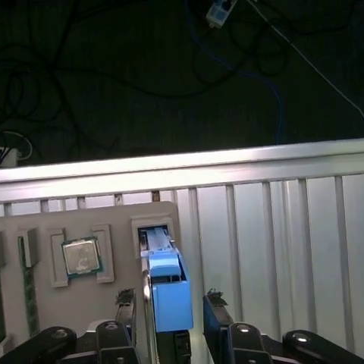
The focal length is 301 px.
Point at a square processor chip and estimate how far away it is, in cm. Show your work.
Location: (82, 256)
Edges: (79, 239), (85, 274)
Apparent size = √((85 − 79)² + (274 − 239)²) = 36 px
Physical size ≈ 3.5 cm
Distance = focal length × physical size / apparent size = 301 × 3.5 / 36 = 29.3 cm
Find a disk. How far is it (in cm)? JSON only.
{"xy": [168, 292], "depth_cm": 16.2}
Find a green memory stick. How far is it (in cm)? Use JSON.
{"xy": [30, 300], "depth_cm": 29.7}
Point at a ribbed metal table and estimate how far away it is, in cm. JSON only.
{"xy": [278, 228], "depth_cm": 32.1}
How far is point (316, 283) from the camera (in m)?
0.32
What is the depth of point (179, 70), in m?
1.13
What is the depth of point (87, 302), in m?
0.31
